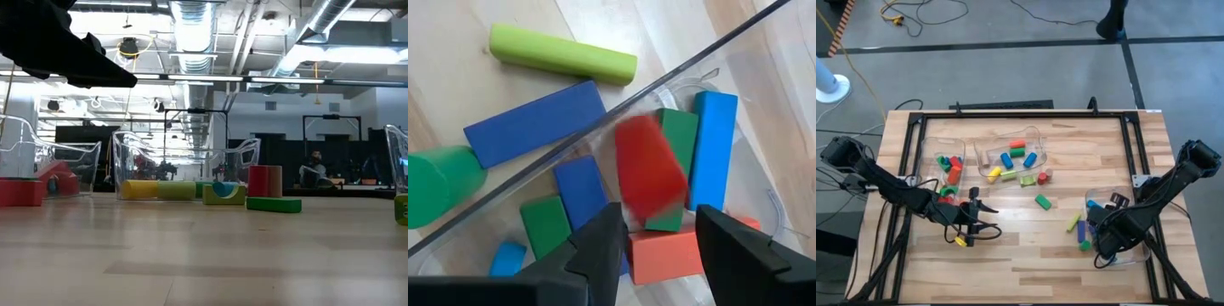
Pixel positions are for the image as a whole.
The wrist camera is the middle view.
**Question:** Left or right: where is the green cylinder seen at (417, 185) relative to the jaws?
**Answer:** Left

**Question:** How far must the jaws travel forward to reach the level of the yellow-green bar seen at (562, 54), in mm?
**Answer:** About 68 mm

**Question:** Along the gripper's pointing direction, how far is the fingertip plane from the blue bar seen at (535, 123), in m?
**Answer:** About 0.063 m

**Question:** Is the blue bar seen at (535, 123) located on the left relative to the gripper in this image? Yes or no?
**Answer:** Yes

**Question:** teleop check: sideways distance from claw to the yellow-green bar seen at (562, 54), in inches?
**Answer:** Left: 1.9 in

